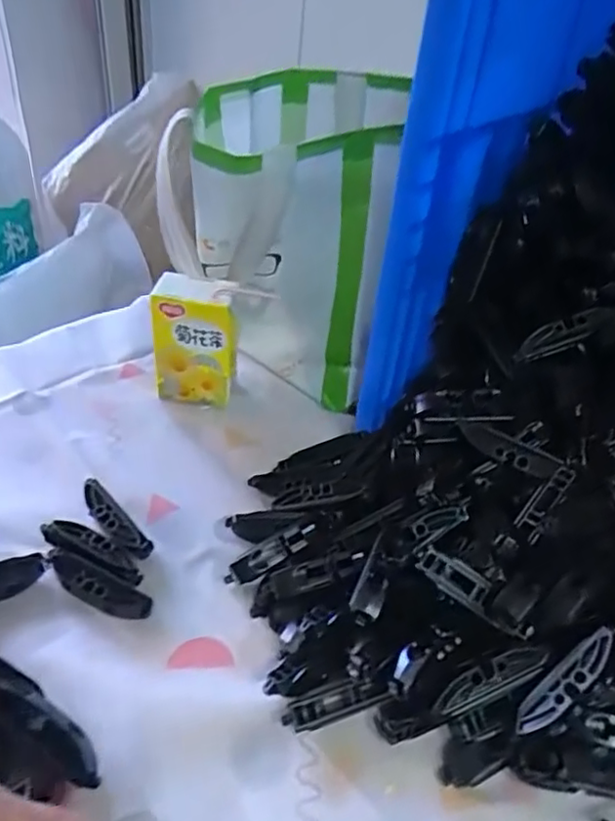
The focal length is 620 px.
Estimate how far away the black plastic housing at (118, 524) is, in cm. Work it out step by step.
Opposite edges: (84, 484), (148, 557)
Physical size ≈ 6.9 cm
Apparent size = √((148 − 84)² + (557 − 484)²) = 97 px
Distance from the camera = focal length × physical size ÷ apparent size = 620 × 6.9 ÷ 97 = 44.1 cm
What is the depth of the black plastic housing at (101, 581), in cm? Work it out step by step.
Opposite edges: (49, 562), (150, 614)
Physical size ≈ 7.3 cm
Apparent size = √((150 − 49)² + (614 − 562)²) = 114 px
Distance from the camera = focal length × physical size ÷ apparent size = 620 × 7.3 ÷ 114 = 39.7 cm
